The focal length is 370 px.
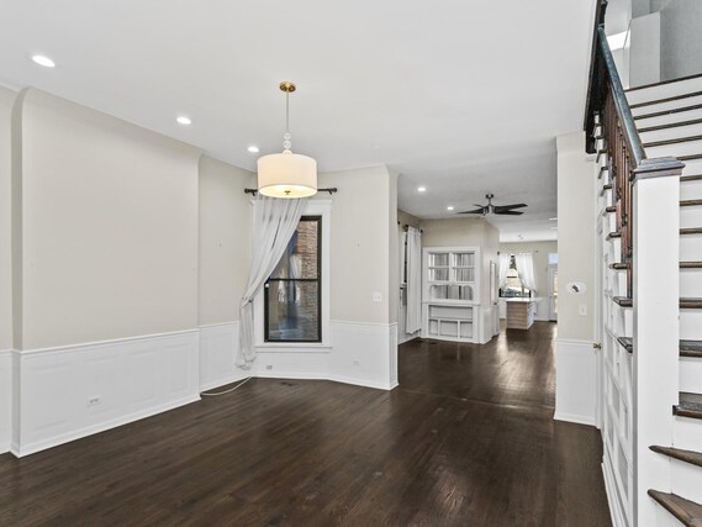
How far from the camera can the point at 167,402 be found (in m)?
4.02

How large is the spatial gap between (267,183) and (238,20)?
107 centimetres

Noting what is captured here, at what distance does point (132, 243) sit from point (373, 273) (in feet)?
9.03

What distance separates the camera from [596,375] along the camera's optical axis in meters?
3.49

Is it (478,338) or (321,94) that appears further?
(478,338)

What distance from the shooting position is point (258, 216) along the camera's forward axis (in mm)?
5219

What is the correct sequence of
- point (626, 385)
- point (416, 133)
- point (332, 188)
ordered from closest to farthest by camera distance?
point (626, 385)
point (416, 133)
point (332, 188)

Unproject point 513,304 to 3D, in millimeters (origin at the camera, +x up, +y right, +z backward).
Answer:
(-1170, 4688, -10444)

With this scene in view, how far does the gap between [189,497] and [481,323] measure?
22.7 ft

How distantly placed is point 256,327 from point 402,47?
4.02m

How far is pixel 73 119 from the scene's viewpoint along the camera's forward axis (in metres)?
3.32

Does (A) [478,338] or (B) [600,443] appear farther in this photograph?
(A) [478,338]

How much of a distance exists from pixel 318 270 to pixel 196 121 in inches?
96.8

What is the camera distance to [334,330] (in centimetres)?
515

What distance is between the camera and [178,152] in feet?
13.7

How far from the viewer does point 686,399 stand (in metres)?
1.53

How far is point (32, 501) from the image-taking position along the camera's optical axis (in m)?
2.42

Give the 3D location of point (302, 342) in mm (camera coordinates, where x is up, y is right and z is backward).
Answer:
(-1125, -681, -5258)

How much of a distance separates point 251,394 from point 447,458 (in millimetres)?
2543

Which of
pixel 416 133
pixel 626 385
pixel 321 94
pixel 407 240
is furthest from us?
pixel 407 240

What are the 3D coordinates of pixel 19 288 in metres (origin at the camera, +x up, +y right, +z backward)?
(-0.20, -2.66, -3.03)

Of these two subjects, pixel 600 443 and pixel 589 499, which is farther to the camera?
pixel 600 443

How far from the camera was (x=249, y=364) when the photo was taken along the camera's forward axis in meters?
5.17
